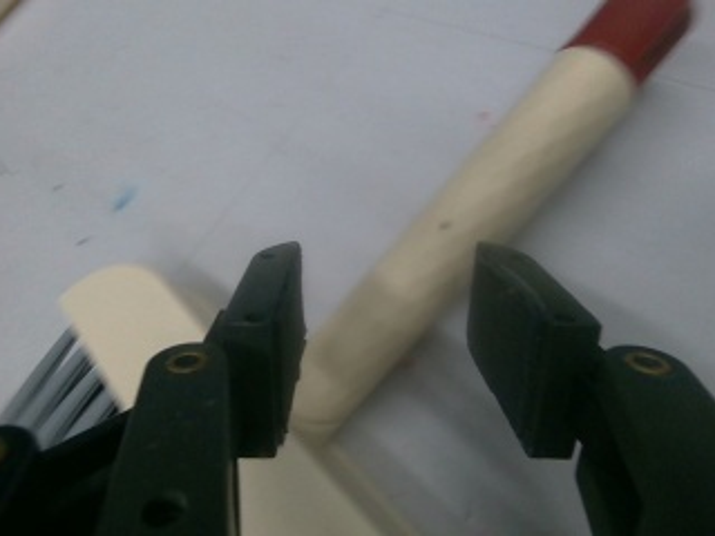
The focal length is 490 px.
1. does the spot at pixel [233, 231] sit closer to the lens than the spot at pixel [124, 391] does
Yes or no?
no
2. Do you think the cream handle near [479, 213] or the spot at pixel [269, 501] is closer to the camera?
the spot at pixel [269, 501]
3. Depth of the spot at pixel [450, 219] from the viewer?
13.0 centimeters
4. distance from the cream handle near [479, 213] to the spot at pixel [124, 391]?
10.3 centimeters
